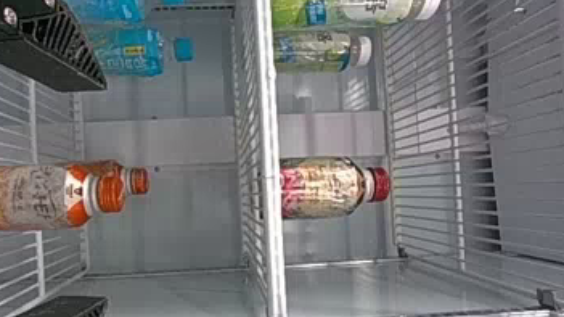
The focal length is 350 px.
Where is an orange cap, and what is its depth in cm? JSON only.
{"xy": [111, 187], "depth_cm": 35.4}
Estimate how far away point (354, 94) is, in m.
0.665
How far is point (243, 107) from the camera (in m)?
0.577
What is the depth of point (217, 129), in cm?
63.5
